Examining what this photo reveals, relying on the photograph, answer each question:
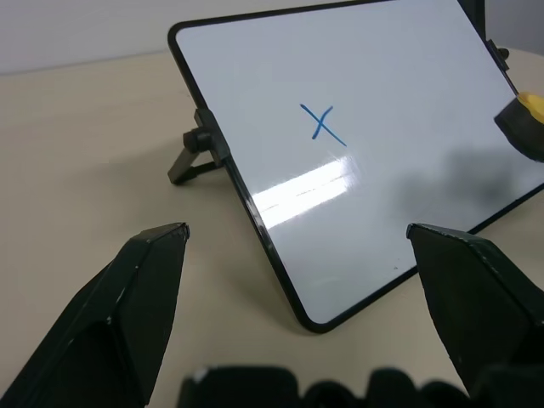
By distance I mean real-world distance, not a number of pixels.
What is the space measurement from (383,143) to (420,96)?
0.064 meters

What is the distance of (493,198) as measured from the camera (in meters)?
0.253

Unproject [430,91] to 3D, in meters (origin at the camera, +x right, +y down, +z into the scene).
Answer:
(0.129, -0.093, 0.267)

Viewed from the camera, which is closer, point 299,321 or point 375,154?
point 299,321

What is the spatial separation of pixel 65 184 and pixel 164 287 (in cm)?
26.5

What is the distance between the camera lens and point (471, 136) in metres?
0.267

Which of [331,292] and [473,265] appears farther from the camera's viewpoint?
[331,292]

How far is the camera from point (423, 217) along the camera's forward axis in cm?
22.5

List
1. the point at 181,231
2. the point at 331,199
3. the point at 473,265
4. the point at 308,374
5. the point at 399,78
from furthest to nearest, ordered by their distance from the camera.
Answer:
the point at 399,78 → the point at 331,199 → the point at 308,374 → the point at 181,231 → the point at 473,265

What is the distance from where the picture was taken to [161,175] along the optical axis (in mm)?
302

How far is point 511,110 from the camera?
0.177m

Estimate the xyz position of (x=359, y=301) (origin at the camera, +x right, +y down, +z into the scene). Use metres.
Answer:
(0.050, 0.055, 0.191)

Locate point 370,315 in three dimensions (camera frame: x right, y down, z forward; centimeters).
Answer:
(5.9, 6.5, 19.8)

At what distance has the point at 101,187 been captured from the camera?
28.9cm

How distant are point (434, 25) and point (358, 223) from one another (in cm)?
21.7

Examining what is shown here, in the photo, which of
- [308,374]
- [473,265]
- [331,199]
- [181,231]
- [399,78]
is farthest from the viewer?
[399,78]

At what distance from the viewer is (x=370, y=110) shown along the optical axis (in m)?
0.238

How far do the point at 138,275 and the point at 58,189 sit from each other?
0.271 meters

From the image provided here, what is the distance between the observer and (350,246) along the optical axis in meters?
0.200

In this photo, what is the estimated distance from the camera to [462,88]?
282mm

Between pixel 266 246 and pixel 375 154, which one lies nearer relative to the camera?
pixel 266 246

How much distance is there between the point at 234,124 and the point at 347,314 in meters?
0.127

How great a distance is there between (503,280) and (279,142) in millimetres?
155
